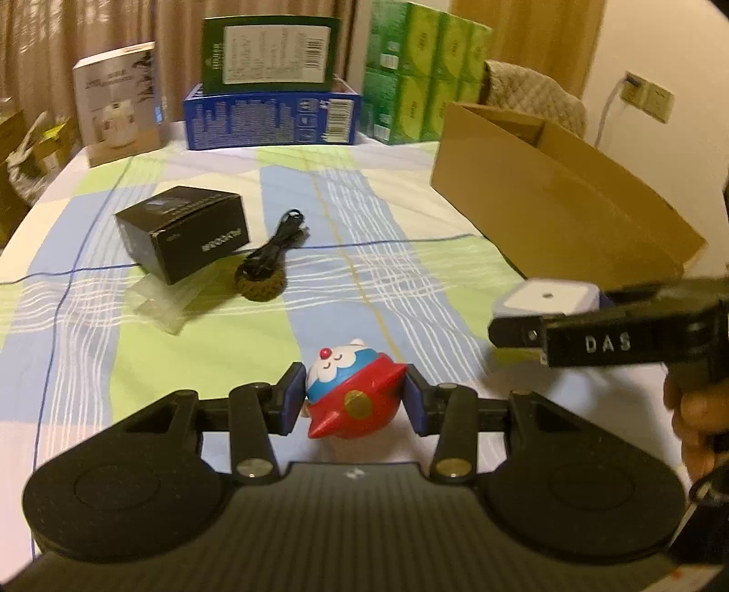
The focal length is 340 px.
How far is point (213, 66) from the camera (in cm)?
38.6
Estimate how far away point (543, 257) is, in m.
0.311
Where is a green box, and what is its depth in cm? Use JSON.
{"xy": [249, 54], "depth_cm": 38.9}
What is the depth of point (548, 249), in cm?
30.2
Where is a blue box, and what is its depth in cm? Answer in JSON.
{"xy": [290, 116], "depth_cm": 47.6}
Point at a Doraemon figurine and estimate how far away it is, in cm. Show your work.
Pixel: (353, 383)
Endpoints: (306, 387), (401, 390)
Size in the image = √((401 - 306)² + (390 - 387)²) = 95 px
True size ≈ 4.0 cm
Depth = focal length · true size / size in the image = 340 · 4.0 / 95 = 14.3 cm
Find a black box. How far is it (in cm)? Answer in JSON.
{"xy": [178, 231], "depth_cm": 21.2}
